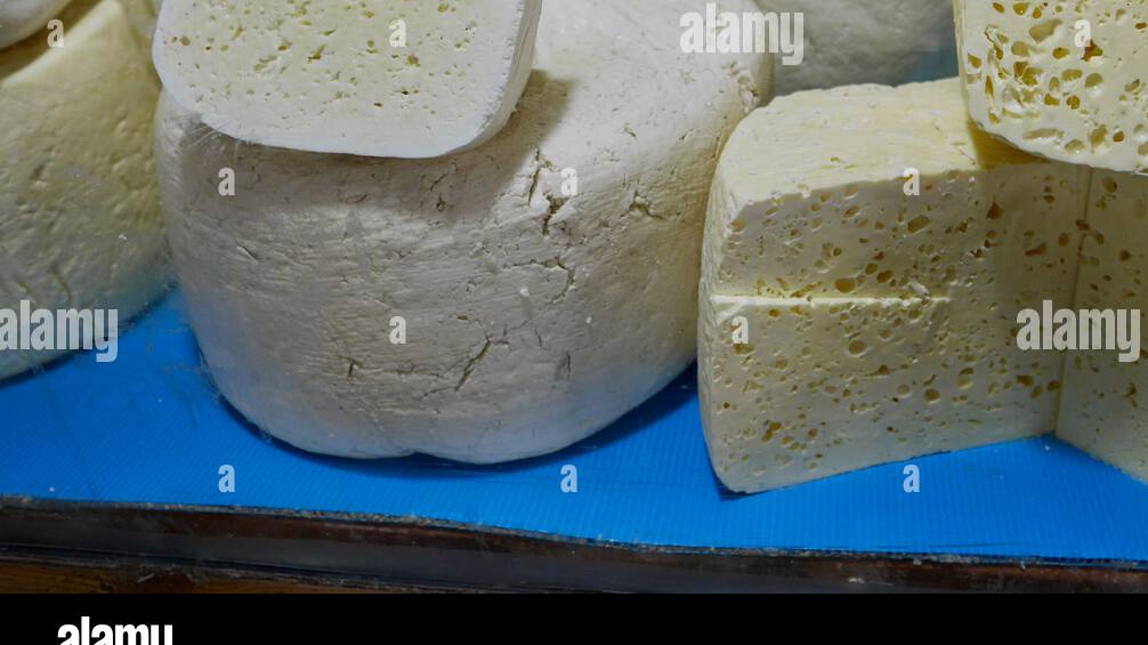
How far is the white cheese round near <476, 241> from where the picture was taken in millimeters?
~713 mm
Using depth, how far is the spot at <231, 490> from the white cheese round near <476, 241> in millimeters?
~157 mm
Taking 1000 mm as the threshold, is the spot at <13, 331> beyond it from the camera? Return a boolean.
false
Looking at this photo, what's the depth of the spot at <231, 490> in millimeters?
~749 mm
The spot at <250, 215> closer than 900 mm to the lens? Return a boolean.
true
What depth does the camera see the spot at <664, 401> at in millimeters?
~805 mm
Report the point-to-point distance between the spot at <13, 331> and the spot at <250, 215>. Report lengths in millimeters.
~172 mm
